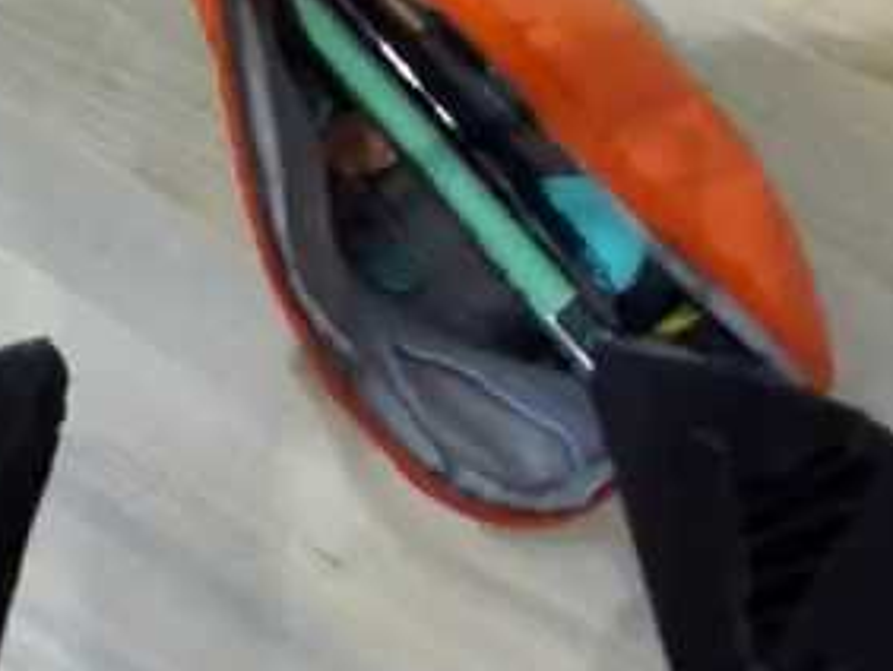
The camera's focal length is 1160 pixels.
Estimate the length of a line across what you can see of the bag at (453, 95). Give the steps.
Actual size ≈ 10.4 cm
Edge pixels: (244, 203), (633, 3)
Size in pixels = sqrt((633 - 244)^2 + (203 - 3)^2) = 437 px
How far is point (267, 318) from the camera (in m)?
0.375
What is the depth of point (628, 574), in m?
0.357
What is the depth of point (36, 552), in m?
0.409
